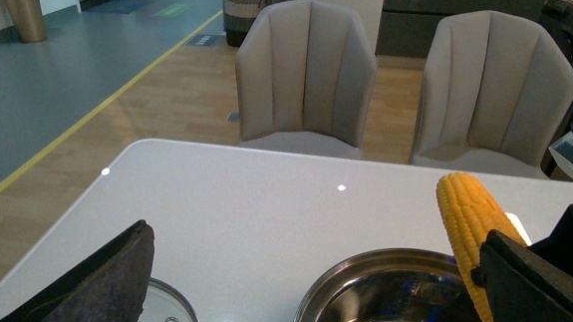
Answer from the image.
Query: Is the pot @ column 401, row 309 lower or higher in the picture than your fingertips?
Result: Lower.
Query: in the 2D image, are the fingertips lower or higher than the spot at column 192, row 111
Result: Lower.
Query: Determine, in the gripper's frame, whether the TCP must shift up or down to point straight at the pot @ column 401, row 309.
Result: Down.
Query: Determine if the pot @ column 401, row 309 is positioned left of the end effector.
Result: No.
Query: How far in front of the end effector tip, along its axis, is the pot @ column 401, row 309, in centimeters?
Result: 19.0 centimeters.
